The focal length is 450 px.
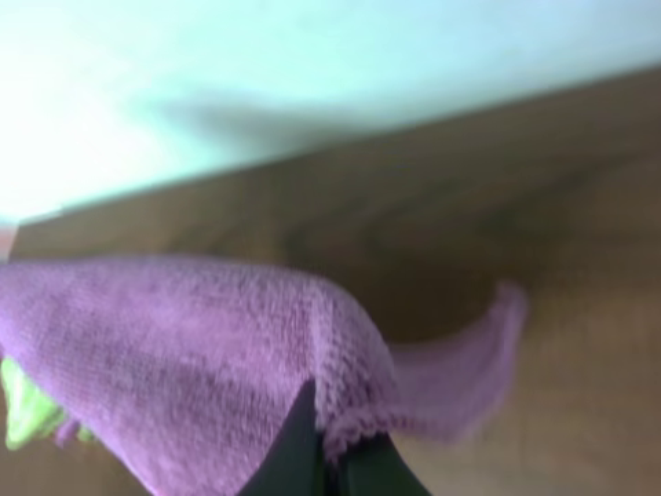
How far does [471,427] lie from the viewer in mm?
301

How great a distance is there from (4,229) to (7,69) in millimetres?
628

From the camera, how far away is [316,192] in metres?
0.45

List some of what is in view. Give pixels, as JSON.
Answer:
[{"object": "cloth", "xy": [175, 365]}]

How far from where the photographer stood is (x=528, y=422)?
285mm

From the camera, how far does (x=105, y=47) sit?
1.391 feet

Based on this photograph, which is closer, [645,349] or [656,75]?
[645,349]

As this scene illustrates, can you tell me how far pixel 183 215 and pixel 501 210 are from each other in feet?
1.29

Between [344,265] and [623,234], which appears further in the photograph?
[344,265]

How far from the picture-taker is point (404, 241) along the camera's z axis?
1.236ft

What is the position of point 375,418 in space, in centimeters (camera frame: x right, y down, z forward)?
(0.7, 2.8, 7.2)

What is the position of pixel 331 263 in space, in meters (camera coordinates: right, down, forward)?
(0.000, 0.015, 0.412)

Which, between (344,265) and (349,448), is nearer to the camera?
(349,448)

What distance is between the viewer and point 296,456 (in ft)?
0.20

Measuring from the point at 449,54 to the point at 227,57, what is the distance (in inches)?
7.82

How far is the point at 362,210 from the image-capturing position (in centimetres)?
41.2

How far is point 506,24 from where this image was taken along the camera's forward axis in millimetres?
329
